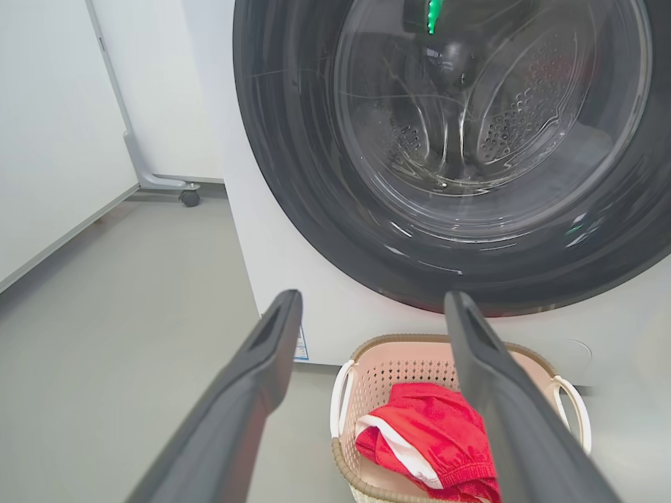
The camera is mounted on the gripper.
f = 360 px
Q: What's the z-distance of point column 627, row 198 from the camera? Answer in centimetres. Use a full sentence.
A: Point column 627, row 198 sits 32.5 centimetres from the camera.
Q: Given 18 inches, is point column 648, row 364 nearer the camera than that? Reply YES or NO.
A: NO.
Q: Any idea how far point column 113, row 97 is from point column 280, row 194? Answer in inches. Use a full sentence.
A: The Euclidean distance from point column 113, row 97 to point column 280, row 194 measures 36.7 inches.
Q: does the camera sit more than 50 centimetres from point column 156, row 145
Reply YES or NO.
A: YES.
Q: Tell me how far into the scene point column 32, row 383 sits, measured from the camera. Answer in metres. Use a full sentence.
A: Along the camera's viewing axis, point column 32, row 383 is 0.666 metres out.
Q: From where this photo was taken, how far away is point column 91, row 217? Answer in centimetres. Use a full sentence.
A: The distance between the lens and point column 91, row 217 is 103.0 centimetres.
